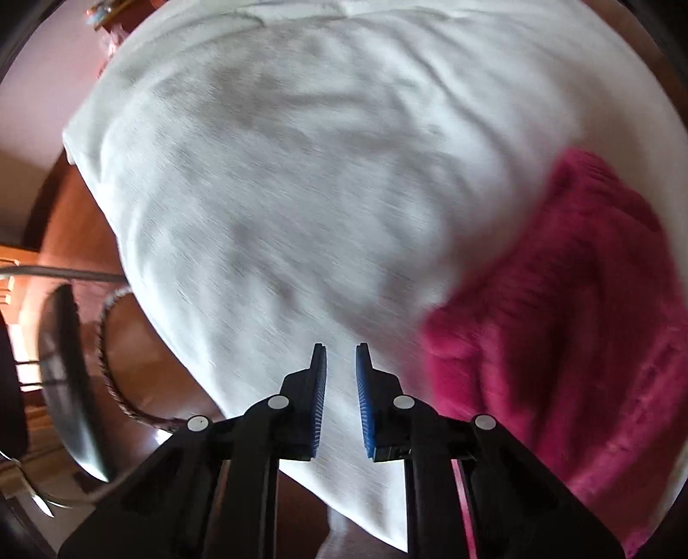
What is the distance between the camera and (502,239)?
0.134m

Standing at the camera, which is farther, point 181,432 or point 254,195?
point 254,195

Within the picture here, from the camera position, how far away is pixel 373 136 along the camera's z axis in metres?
0.162

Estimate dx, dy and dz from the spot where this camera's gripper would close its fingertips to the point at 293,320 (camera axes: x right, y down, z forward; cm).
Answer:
(-2.8, -1.4, 2.4)

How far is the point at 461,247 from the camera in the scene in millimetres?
141

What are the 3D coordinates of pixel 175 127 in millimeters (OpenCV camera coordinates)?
(-141, -134, 163)

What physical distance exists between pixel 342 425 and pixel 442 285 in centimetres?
10.4

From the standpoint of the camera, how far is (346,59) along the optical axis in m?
0.158

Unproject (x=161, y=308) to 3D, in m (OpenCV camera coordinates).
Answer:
(-0.137, 0.018, 0.168)

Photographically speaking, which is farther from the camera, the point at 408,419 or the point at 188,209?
the point at 188,209

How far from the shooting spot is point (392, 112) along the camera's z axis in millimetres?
158

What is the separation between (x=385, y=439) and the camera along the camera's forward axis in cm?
6.9

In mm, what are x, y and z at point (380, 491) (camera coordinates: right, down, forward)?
(27, 141, 140)

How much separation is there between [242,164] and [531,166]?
194mm

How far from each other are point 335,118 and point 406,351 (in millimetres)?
164

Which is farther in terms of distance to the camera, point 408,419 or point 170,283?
point 170,283

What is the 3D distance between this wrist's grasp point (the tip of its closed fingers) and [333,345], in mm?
19

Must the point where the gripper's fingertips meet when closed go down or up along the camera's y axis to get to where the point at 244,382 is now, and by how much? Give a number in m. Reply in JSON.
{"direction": "down", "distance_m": 0.029}

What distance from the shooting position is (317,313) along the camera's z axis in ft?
0.501

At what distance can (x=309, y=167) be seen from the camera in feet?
0.537

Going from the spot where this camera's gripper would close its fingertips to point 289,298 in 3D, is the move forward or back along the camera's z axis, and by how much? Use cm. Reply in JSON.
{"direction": "forward", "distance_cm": 2.6}

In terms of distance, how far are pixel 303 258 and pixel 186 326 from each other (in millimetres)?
98

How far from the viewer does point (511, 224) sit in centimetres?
13.2

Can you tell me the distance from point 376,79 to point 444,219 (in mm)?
124

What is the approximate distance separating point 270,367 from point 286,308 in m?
0.038
